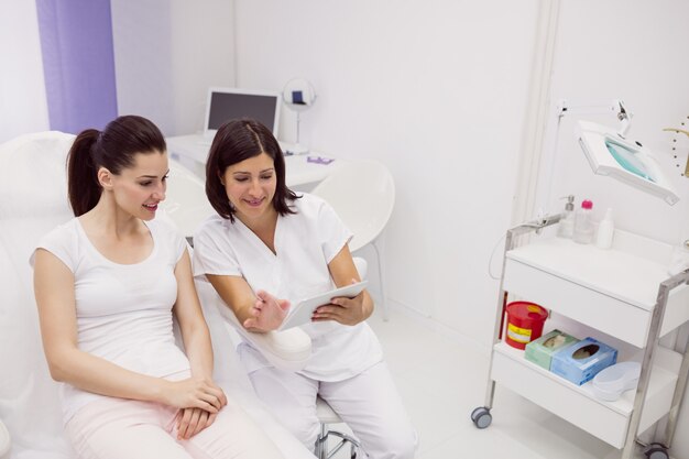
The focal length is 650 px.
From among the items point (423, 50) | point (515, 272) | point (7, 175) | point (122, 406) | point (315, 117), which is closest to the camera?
point (122, 406)

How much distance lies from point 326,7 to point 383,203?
40.8 inches

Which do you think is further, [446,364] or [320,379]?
[446,364]

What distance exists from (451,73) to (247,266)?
1381 millimetres

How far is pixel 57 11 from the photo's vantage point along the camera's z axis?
9.59 feet

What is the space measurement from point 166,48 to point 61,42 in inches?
23.2

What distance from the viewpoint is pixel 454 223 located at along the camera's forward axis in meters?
2.73

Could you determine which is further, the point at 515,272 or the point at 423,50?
the point at 423,50

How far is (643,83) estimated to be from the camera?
200cm

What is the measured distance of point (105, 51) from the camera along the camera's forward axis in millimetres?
3121

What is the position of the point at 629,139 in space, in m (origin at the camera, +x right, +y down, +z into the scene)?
(0.88, -0.28, 1.99)

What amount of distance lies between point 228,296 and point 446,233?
1.42 metres

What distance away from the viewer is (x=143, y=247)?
1507 mm

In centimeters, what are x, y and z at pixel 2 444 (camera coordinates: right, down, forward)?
(-65, 41, 123)

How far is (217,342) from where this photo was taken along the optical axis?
1.60 meters

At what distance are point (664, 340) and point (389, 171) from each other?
1.33 metres

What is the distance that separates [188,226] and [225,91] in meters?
1.01

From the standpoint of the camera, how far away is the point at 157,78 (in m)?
3.42

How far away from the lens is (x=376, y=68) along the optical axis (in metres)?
2.91

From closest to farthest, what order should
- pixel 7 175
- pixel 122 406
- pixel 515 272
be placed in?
pixel 122 406
pixel 7 175
pixel 515 272

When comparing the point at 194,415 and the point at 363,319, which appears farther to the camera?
the point at 363,319

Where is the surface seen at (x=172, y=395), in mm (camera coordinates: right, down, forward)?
(-352, 340, 1319)

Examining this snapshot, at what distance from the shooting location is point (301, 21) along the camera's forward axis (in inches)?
130
